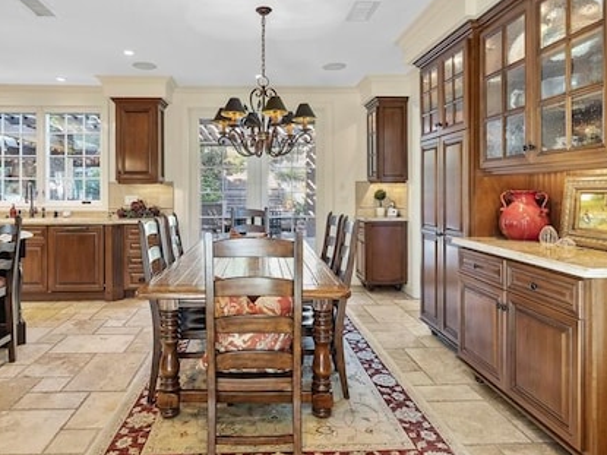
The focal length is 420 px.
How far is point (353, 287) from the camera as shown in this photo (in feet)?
19.2

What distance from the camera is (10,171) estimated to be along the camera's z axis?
18.4 feet

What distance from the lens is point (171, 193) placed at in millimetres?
5779

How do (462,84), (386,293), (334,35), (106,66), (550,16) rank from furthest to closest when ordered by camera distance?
(386,293) → (106,66) → (334,35) → (462,84) → (550,16)

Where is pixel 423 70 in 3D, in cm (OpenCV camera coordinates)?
(112, -151, 398)

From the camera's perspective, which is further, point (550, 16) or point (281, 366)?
point (550, 16)

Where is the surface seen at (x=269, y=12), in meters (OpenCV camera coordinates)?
(-0.29, -1.81, 3.34)

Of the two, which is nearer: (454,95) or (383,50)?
(454,95)

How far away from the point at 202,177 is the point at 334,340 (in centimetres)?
387

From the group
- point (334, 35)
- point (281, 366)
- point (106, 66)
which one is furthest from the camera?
point (106, 66)

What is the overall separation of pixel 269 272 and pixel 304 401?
2.58ft

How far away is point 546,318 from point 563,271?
0.30 m

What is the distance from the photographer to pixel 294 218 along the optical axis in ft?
20.1

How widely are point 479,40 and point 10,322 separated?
164 inches

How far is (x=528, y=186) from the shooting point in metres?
3.26

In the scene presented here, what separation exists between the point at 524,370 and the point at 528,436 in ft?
1.08

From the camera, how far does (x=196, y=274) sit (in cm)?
235

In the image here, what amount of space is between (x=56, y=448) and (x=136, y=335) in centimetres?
172

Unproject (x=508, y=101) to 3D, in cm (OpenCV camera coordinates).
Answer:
(134, -85, 283)

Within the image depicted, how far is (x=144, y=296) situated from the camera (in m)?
2.03

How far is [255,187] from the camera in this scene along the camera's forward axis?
19.7 feet

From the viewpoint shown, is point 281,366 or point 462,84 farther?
point 462,84

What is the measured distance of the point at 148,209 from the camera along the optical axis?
17.9ft
